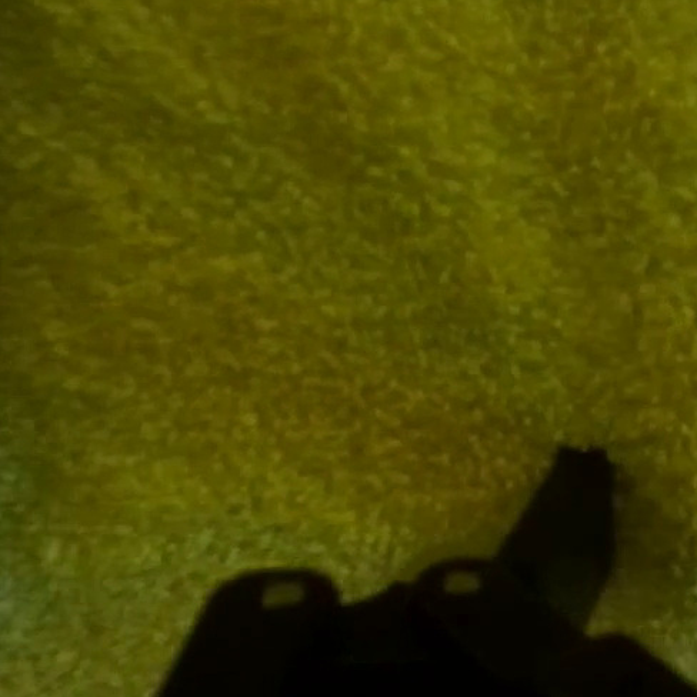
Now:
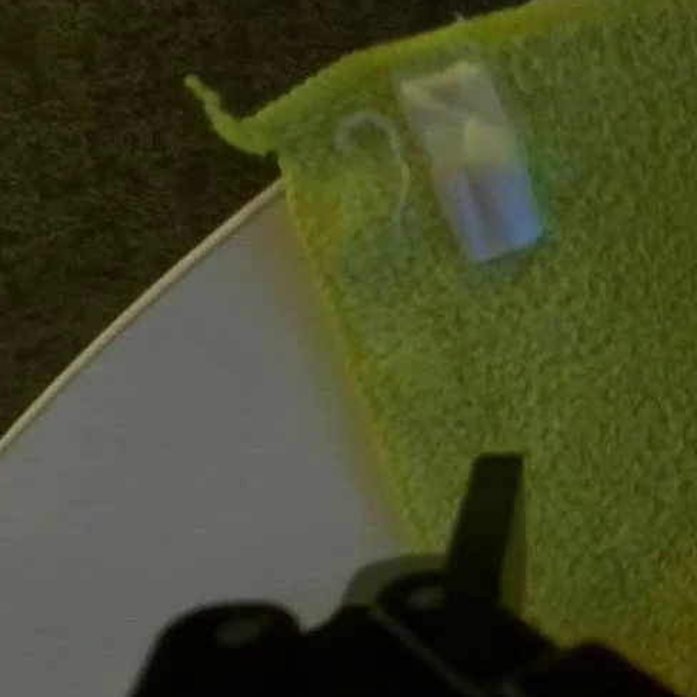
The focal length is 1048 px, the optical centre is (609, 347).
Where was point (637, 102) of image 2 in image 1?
out of view
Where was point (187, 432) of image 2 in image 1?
out of view
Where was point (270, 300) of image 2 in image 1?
out of view
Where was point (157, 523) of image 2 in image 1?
out of view
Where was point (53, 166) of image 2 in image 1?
out of view
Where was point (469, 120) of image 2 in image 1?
out of view
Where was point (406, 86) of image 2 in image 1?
out of view
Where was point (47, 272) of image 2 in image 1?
out of view
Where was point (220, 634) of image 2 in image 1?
on the gripper
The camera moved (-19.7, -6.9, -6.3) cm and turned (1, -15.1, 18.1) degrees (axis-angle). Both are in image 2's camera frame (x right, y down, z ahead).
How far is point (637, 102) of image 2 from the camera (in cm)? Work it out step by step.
Match in image 1: out of view, so can't triangulate
Depth by eye ≈ 19.9 cm
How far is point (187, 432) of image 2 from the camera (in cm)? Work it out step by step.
Match in image 1: out of view, so can't triangulate
Depth by eye ≈ 24.2 cm
